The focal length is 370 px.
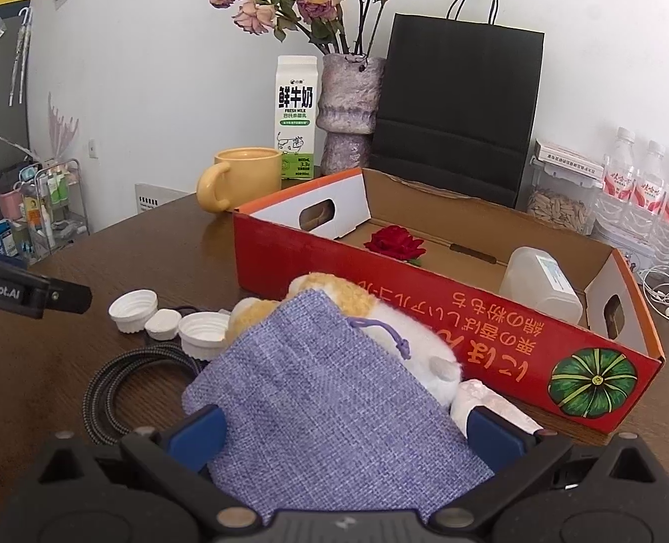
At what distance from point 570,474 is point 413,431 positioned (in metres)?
0.071

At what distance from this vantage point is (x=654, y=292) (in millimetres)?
382

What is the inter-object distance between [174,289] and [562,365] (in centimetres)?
31.2

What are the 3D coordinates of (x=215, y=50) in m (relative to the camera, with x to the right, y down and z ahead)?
(-0.318, -0.604, 0.837)

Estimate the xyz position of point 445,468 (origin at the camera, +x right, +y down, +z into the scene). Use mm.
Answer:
(41, 72, 119)

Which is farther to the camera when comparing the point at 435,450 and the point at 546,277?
the point at 546,277

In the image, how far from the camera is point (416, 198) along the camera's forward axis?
43.8cm

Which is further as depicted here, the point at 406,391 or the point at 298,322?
the point at 298,322

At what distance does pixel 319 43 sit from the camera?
0.576m

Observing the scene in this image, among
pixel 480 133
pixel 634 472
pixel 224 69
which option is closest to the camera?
pixel 634 472

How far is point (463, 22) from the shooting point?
465 mm

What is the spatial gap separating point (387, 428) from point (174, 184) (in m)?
1.168

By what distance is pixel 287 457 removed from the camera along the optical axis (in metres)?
0.126

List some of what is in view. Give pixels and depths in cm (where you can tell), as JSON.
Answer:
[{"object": "clear plastic container", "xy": [541, 280]}, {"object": "yellow-and-white plush paw", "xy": [326, 285]}, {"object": "purple cloth pouch", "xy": [316, 395], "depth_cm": 14.3}, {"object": "black USB cable", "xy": [107, 389]}, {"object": "red cardboard box", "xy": [447, 310], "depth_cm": 22.1}]

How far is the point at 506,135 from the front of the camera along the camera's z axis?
492 millimetres

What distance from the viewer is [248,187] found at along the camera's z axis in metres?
0.474

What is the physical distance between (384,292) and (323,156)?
20.17 inches

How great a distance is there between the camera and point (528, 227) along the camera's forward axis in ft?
1.237
